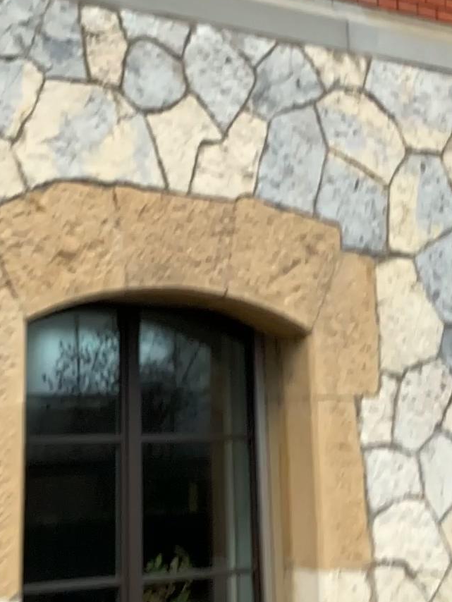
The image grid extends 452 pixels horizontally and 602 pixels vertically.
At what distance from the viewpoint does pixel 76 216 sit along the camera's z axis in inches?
169

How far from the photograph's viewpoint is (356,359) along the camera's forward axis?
16.3 feet

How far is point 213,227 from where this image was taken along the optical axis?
4.64 metres

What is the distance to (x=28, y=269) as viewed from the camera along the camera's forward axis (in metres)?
4.17

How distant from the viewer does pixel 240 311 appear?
4.78 meters

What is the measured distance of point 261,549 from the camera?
500 cm

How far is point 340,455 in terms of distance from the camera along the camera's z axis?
4.86 m

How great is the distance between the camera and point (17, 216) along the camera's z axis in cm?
417

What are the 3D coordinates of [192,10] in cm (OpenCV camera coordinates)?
(-14, -124, 474)

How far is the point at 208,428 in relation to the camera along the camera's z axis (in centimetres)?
503
